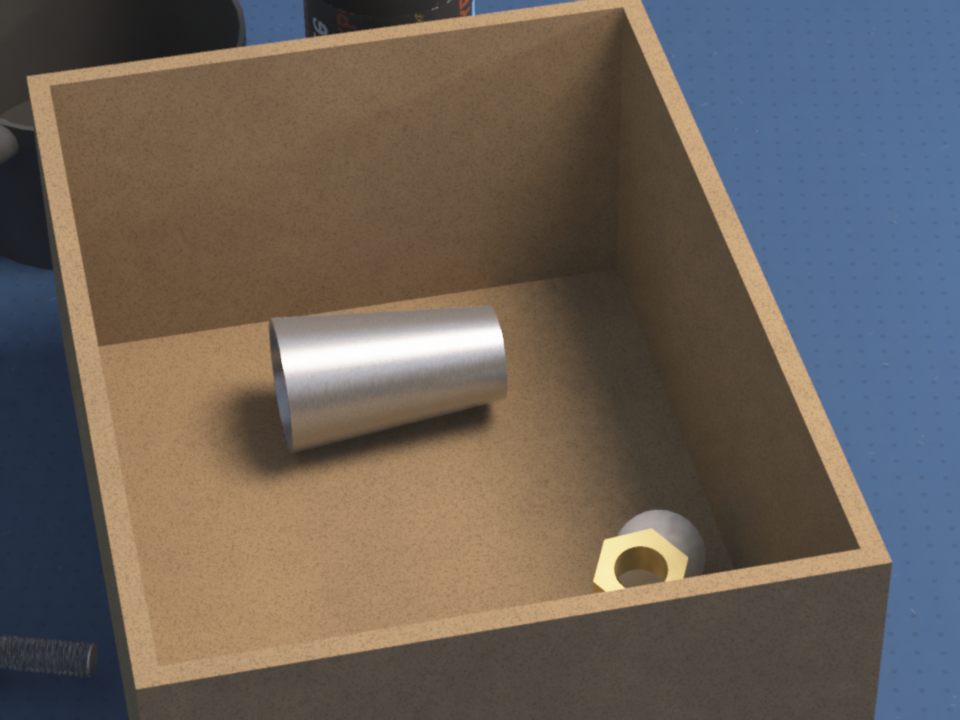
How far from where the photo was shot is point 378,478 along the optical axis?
1.47 m

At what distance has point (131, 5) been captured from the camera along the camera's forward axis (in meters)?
1.68

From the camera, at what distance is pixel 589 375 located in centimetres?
152.4

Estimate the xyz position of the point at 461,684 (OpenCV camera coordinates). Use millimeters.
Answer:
(-7, 127, 1184)

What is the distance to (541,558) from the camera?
142.8 centimetres

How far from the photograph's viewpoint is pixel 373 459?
148.0 cm

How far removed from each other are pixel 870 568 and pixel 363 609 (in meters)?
0.30

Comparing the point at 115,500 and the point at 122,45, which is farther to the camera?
the point at 122,45

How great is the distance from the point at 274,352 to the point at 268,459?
55mm

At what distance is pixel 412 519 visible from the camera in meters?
1.45

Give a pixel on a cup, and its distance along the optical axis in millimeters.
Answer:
(382, 370), 1449 millimeters

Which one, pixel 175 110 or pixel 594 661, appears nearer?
pixel 594 661

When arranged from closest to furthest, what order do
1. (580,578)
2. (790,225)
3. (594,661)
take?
(594,661) → (580,578) → (790,225)

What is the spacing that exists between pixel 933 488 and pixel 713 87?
337mm

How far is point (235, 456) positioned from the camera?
1483 millimetres

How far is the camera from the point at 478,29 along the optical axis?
4.805 feet

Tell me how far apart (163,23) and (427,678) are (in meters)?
0.61

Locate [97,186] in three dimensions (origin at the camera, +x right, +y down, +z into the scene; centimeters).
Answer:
(-18.7, -8.5, 147.7)
